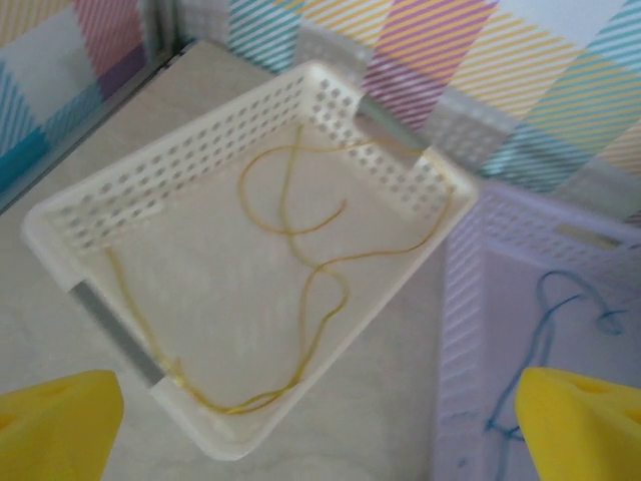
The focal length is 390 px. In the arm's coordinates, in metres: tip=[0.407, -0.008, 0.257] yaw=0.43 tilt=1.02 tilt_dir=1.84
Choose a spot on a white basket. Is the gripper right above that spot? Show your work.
White basket: at (216, 283)
Spot straight below the gripper: (249, 442)
Gap right in the picture ≈ -0.031 m
Gap up in the picture ≈ 0.130 m
Picture right, in the arm's axes = (cos(yaw), sin(yaw)) = (cos(0.43), sin(0.43)) = (0.909, 0.417)
Picture up, in the arm's axes = (-sin(yaw), cos(yaw)) = (-0.417, 0.909)
Move = gap right * picture right + gap up * picture up = -0.031 * (0.909, 0.417) + 0.130 * (-0.417, 0.909) = (-0.082, 0.105) m
Target = tip + move = (0.407, -0.008) + (-0.082, 0.105) = (0.325, 0.097) m
Length of the move = sqrt((-0.082)^2 + 0.105^2) = 0.133 m
Lined up (within 0.02 m)? 0.133 >= 0.02, so no
